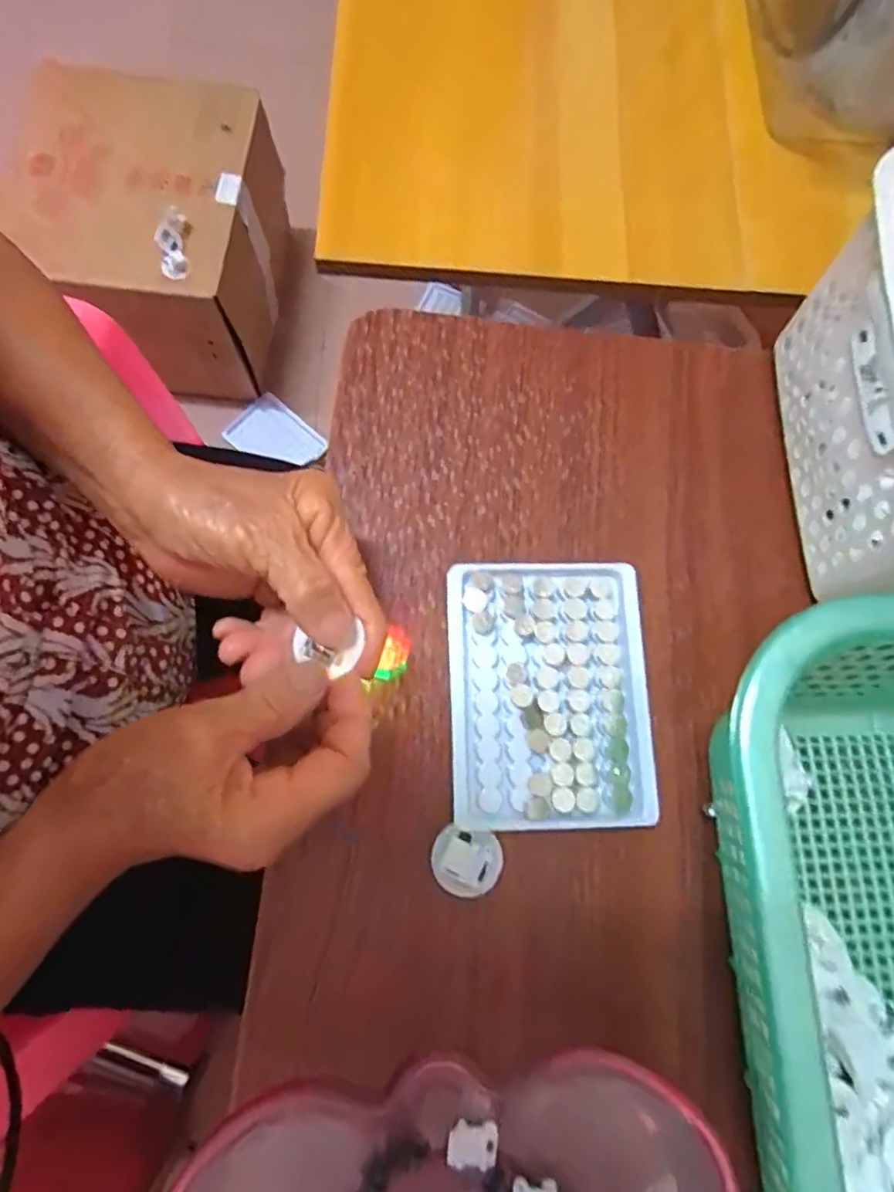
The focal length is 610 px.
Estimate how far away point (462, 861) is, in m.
0.28
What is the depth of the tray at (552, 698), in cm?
30.7
